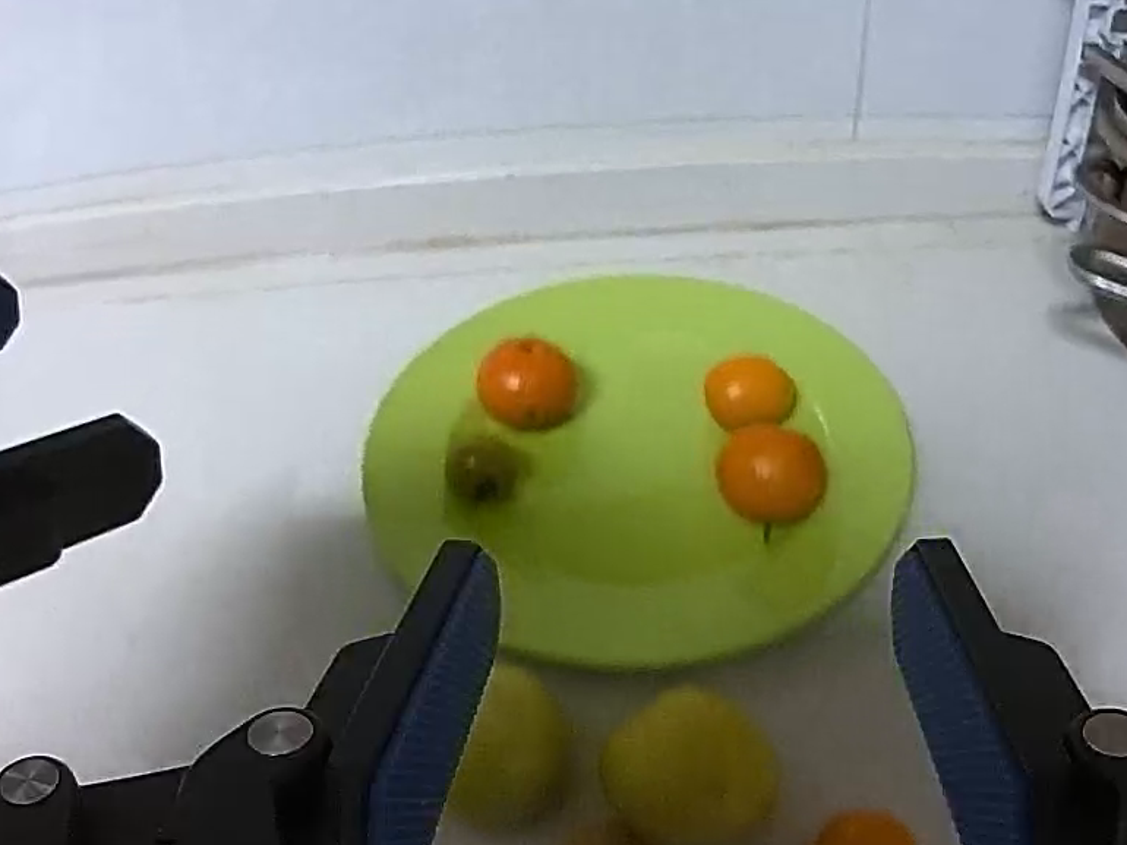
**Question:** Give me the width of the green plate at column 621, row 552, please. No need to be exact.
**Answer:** 0.22 m.

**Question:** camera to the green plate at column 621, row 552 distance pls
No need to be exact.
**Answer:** 0.33 m.

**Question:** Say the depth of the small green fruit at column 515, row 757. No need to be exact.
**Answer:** 0.23 m.

